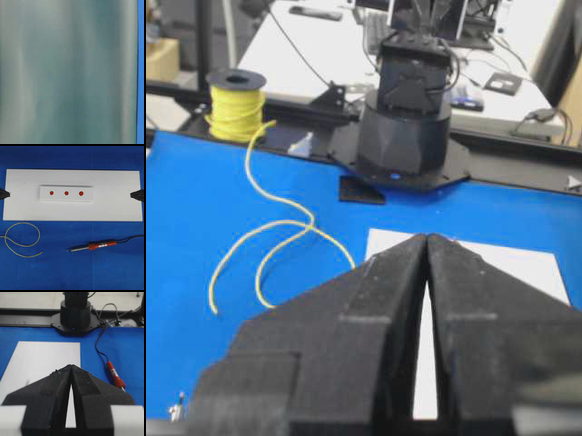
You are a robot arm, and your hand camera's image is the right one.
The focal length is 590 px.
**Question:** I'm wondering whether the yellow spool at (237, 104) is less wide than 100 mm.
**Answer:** yes

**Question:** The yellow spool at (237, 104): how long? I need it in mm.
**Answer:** Measured along its longest side, the yellow spool at (237, 104) is about 96 mm.

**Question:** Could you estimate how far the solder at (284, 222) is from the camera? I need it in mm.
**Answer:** Relative to the camera, the solder at (284, 222) sits at a depth of 625 mm.

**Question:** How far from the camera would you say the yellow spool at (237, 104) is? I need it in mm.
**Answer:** Seen from the camera, the yellow spool at (237, 104) lies at a depth of 752 mm.

